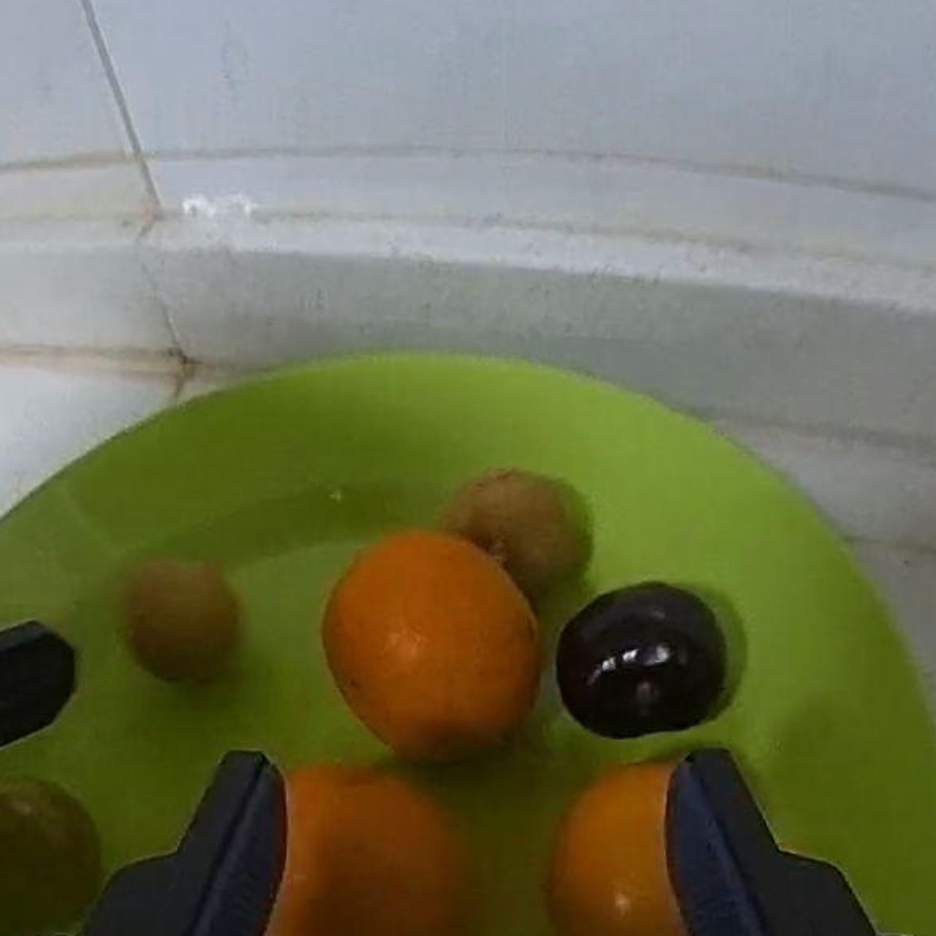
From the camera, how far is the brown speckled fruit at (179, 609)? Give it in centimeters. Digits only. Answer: 18.6
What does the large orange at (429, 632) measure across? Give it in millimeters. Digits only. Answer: 35
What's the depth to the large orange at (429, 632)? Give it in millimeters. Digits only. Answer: 160
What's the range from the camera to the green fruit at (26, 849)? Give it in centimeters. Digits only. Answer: 15.6
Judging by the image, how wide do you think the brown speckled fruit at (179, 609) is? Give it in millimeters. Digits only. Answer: 24
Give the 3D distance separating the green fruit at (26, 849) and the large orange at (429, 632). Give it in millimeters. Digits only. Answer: 83
